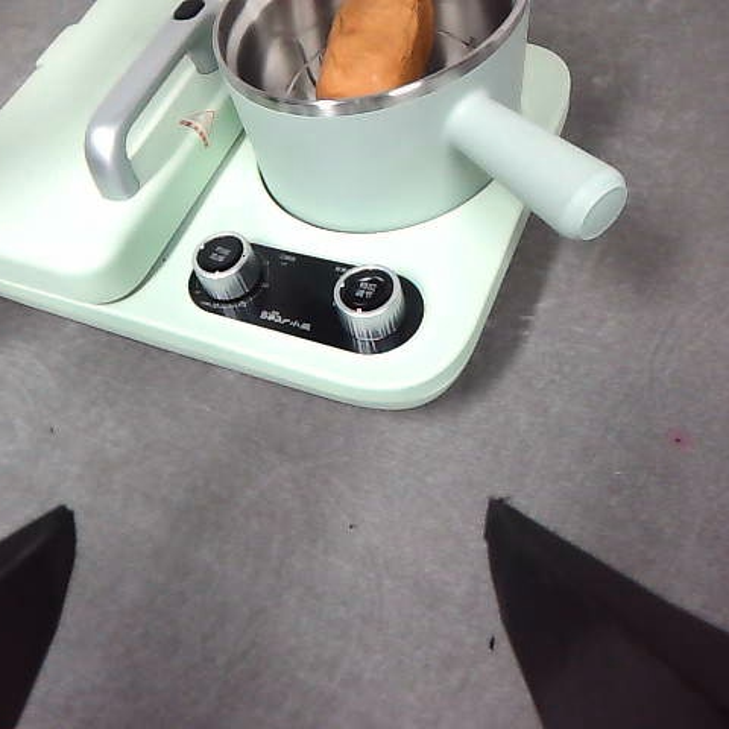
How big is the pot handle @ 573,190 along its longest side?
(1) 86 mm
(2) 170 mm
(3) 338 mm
1
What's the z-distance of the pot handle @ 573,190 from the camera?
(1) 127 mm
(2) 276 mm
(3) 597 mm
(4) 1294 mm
2
